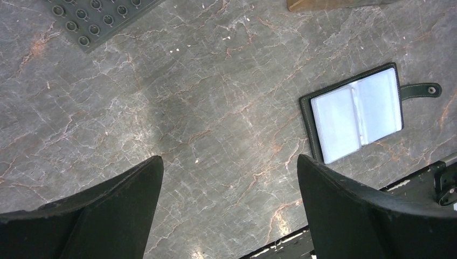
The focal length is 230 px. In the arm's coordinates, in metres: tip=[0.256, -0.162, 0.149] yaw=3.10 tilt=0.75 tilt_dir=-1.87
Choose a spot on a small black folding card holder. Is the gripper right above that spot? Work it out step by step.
Small black folding card holder: at (426, 89)
Where the gripper would land: (203, 128)
Gap right in the image ≈ 0.315 m
Gap up in the image ≈ 0.045 m
Image right, in the arm's axes = (cos(yaw), sin(yaw)) = (cos(3.10), sin(3.10)) = (-0.999, 0.042)
Image up, in the arm's axes = (-sin(yaw), cos(yaw)) = (-0.042, -0.999)
Move = gap right * image right + gap up * image up = 0.315 * (-0.999, 0.042) + 0.045 * (-0.042, -0.999) = (-0.317, -0.032) m
New position = tip + move = (0.256, -0.162) + (-0.317, -0.032) = (-0.061, -0.194) m
Distance to move = sqrt((-0.317)^2 + (-0.032)^2) = 0.319 m
Lined up (within 0.02 m)? 0.319 >= 0.02, so no
